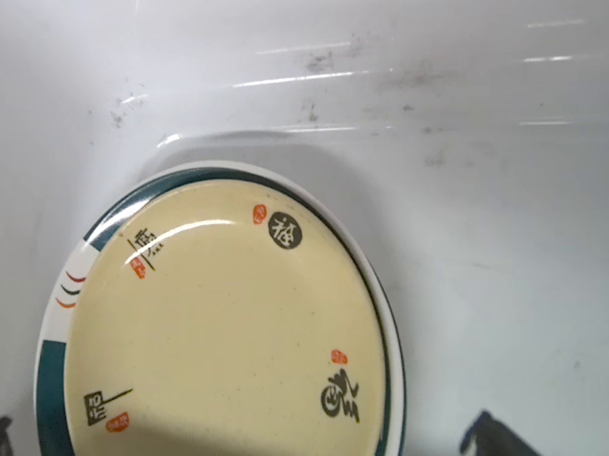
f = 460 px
viewer distance to the cream plate at (223, 381) ... 22 cm
estimated depth of the spot at (105, 350) ... 23 cm
the spot at (426, 177) distance from viewpoint ... 22 cm
est. distance the spot at (253, 172) to the cream plate at (223, 381) ... 9 cm
depth of the spot at (253, 172) ... 21 cm
the spot at (48, 326) depth value ... 24 cm
line length the spot at (426, 177) to the spot at (105, 350) ... 17 cm
